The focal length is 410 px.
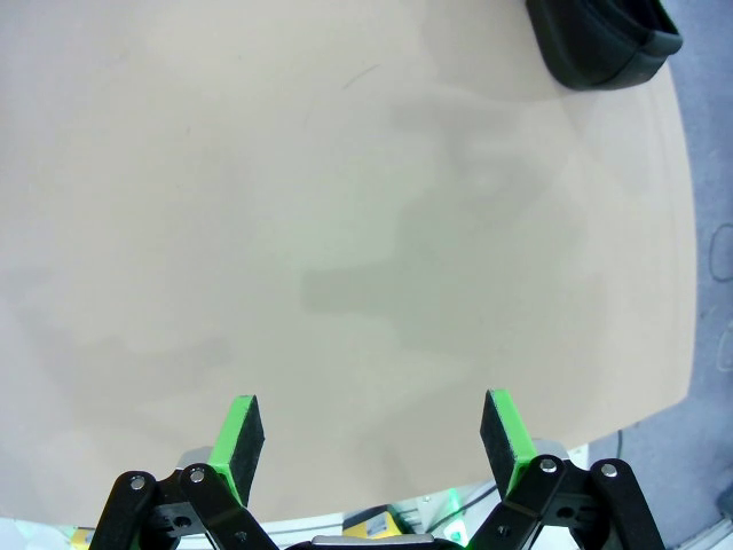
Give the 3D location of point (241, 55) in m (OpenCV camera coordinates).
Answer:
(-0.084, -0.153, 0.241)

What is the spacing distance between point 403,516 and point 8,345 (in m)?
0.507

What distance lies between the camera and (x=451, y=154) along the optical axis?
262 millimetres

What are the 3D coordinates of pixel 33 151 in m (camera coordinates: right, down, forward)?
(-0.270, -0.107, 0.247)

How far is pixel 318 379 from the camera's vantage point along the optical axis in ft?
0.986

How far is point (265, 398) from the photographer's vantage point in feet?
0.996

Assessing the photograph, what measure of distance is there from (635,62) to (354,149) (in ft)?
0.601

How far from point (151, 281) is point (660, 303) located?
1.345 feet

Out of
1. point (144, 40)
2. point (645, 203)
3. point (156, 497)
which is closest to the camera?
point (156, 497)

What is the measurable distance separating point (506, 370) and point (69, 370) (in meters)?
0.370

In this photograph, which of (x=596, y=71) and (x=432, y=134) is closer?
(x=596, y=71)

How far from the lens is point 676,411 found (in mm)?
1363

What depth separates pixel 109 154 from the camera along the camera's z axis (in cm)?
25.3

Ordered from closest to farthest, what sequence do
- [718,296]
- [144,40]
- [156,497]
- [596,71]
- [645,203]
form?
[156,497]
[596,71]
[144,40]
[645,203]
[718,296]

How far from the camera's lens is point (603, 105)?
9.97 inches

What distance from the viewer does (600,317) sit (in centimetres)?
29.5

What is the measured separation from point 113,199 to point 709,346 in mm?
1926

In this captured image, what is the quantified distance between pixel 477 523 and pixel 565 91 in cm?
48.7

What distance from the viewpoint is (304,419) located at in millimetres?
309

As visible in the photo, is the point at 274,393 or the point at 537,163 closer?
the point at 537,163

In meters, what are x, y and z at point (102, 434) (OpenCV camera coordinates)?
(-0.244, 0.139, 0.312)

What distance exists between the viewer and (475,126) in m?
0.258

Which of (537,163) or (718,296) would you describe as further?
(718,296)
